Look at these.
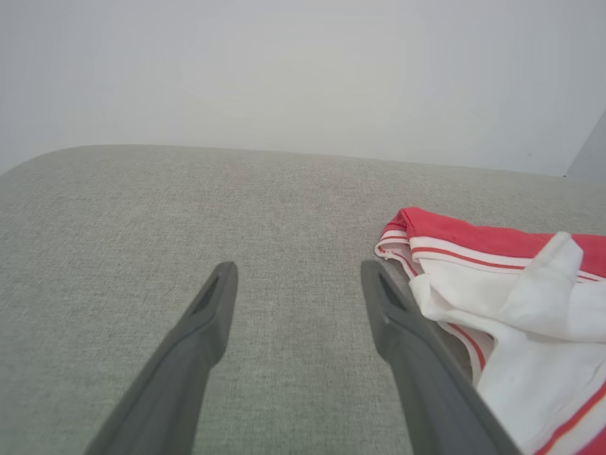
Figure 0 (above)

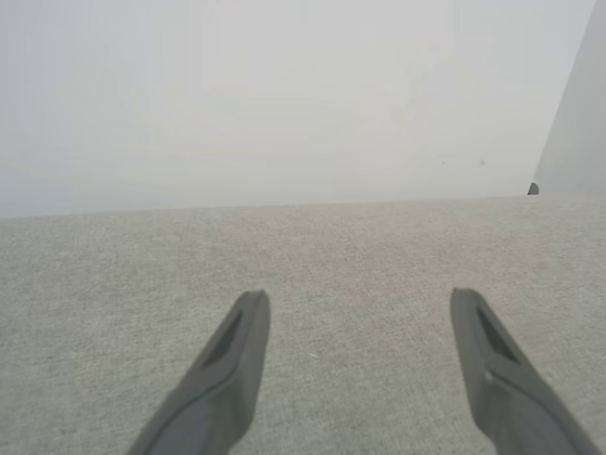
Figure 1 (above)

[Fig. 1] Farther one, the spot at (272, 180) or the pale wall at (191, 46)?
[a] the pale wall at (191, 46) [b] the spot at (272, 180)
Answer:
b
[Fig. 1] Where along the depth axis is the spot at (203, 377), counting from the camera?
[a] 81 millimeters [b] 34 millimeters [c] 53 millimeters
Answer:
a
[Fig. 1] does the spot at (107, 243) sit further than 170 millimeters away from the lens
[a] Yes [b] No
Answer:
a
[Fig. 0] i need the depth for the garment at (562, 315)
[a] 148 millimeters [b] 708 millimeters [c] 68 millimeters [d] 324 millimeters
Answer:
a
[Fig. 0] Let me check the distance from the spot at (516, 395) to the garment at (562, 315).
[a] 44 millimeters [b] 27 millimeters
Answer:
a
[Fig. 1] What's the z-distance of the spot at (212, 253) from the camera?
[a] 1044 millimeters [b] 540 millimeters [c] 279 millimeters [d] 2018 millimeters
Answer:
c
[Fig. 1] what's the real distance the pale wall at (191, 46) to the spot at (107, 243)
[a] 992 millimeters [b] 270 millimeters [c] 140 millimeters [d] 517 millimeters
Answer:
b
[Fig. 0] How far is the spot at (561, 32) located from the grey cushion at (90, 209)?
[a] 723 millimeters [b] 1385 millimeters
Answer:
a
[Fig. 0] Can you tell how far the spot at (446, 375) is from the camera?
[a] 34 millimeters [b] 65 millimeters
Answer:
b
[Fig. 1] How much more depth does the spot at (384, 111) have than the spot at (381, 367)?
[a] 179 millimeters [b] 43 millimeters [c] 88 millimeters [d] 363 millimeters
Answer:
d
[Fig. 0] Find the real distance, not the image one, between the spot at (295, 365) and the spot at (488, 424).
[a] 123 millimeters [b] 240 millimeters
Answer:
a
